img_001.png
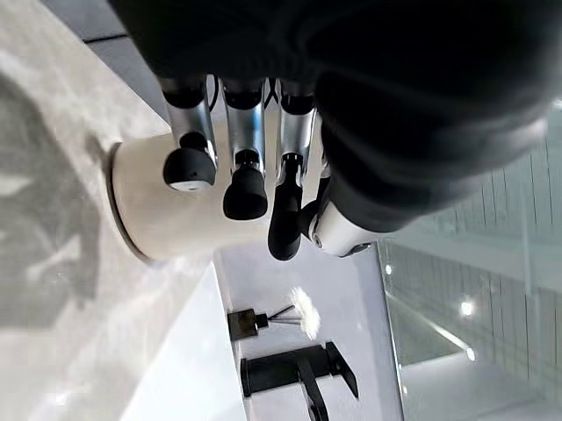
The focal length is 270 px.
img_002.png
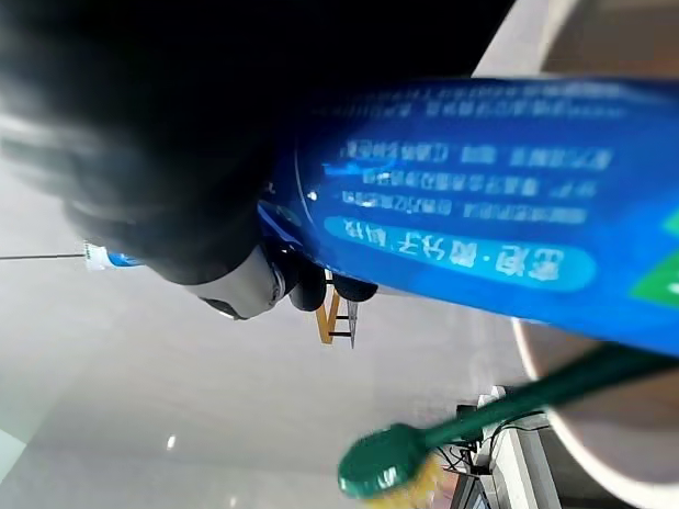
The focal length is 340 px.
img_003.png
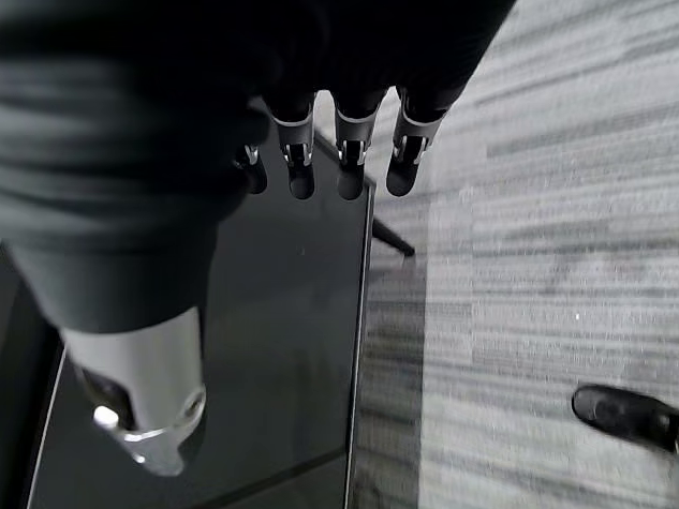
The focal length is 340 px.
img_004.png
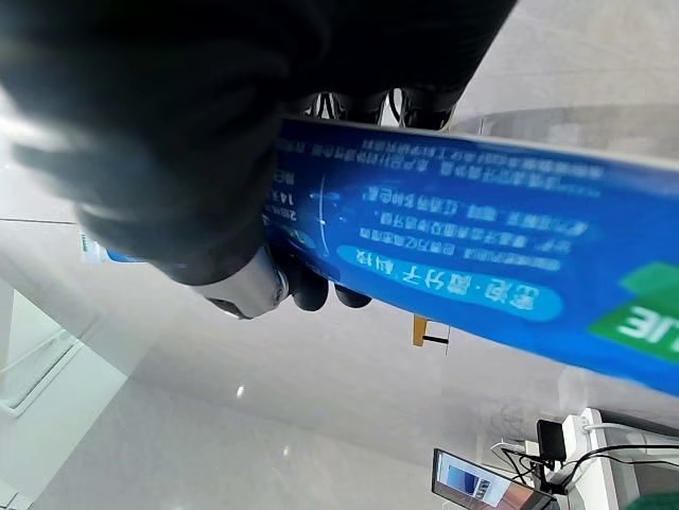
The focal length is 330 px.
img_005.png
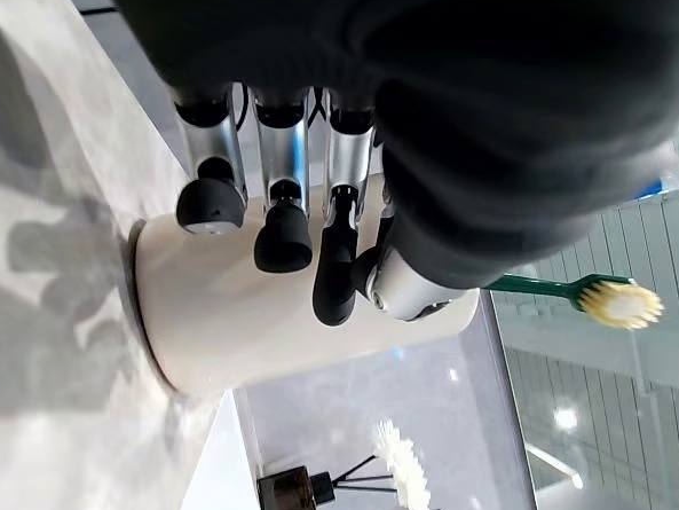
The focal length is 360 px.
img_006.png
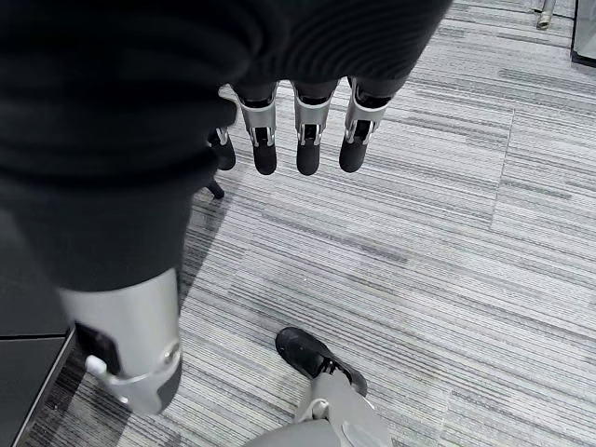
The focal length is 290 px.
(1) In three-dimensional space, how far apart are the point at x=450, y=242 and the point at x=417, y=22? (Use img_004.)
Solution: Estimated: 49mm.
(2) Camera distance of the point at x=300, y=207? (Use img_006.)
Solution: I'd estimate 663mm.
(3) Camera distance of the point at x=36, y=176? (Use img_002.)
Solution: Approximately 56mm.
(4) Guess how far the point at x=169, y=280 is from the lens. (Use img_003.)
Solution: About 64mm.
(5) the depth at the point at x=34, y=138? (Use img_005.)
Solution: Around 81mm.
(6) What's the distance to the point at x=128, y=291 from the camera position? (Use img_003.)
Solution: Around 59mm.
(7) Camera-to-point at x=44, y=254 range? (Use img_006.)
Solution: Roughly 64mm from the viewpoint.
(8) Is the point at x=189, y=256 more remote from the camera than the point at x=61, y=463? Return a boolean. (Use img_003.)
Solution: False
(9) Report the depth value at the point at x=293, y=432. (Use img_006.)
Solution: It's roughly 225mm from the lens.
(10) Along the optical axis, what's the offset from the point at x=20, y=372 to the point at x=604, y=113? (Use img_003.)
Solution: Roughly 408mm farther from the camera.
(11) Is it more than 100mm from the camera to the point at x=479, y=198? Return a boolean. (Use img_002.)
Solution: False
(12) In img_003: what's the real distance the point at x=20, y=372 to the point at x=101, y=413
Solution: About 169mm, straight-line.
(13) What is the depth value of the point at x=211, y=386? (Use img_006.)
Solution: About 572mm from the camera.
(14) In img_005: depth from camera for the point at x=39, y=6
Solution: I'd say 95mm.
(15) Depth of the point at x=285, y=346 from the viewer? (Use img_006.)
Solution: It's 556mm away.
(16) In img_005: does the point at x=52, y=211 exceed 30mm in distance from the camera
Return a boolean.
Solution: True
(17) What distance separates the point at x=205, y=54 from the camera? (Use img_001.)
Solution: 60mm from the camera.
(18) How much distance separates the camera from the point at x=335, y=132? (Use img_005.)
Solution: The camera is 123mm from the point at x=335, y=132.
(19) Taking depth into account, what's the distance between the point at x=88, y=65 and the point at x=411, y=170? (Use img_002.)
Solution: Estimated: 57mm.
